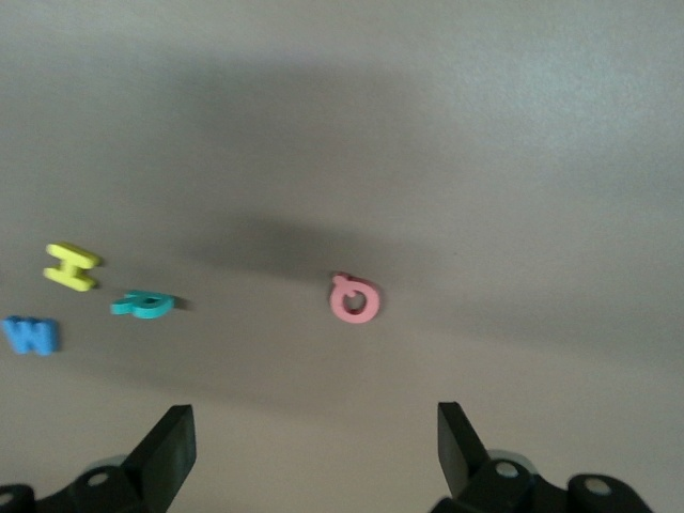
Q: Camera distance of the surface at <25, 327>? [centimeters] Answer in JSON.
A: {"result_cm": 32.2}
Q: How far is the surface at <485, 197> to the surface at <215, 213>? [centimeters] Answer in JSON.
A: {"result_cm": 17.3}
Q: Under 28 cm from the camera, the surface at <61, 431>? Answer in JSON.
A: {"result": false}
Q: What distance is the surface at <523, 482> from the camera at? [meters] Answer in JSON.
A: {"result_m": 0.099}
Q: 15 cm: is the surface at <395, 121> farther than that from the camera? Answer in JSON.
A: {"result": true}
